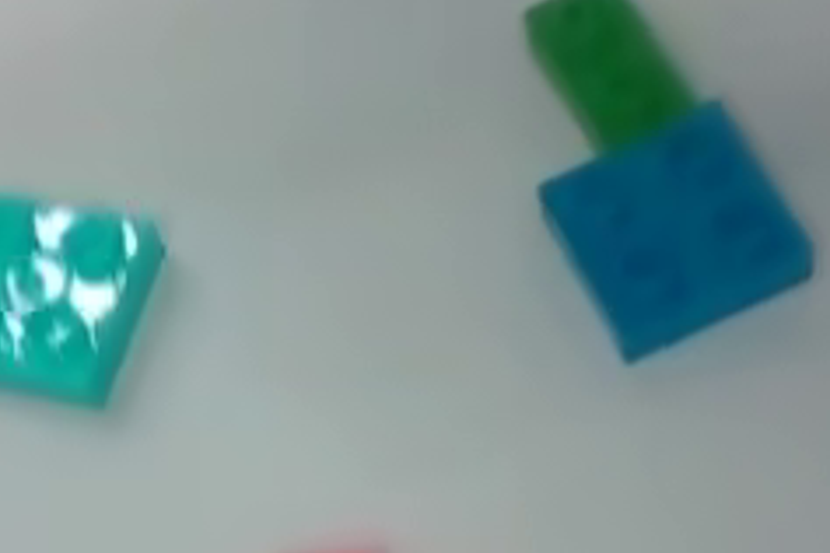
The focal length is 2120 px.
Input: If someone pokes the left side of the teal block at x=50, y=281 from the camera's perspective, does it slide closer or farther with respect to the green block at x=597, y=47?
Output: Closer.
Input: Quick one: tapping the teal block at x=50, y=281 to move it farther from the green block at x=597, y=47. left or right side, as seen in the image?
Output: Right.
Input: If a printer prints this photo starting from its bottom edge, which of the blue block at x=674, y=222 or the green block at x=597, y=47 gets printed first?
Output: The blue block.
Input: Between saying the blue block at x=674, y=222 is on the photo's right and saying it is on the photo's left, which is the mistake, the first or the second?
Output: The second.
